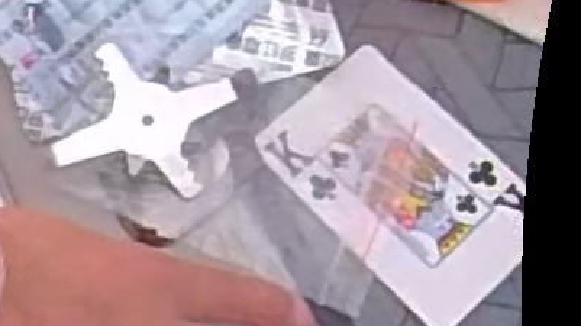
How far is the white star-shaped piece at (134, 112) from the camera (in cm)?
36.7
